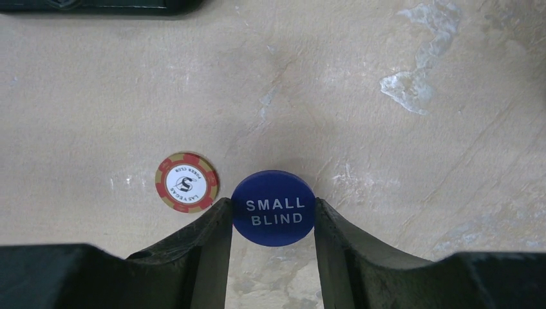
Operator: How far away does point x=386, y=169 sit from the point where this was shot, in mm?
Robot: 171 mm.
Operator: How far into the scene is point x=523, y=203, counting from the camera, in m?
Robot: 0.173 m.
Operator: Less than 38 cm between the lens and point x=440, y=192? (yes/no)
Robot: Yes.
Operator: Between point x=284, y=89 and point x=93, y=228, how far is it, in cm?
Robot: 16.1 cm.
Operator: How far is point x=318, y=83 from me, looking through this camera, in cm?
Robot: 15.8 cm.
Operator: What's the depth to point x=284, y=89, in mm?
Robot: 160 mm.
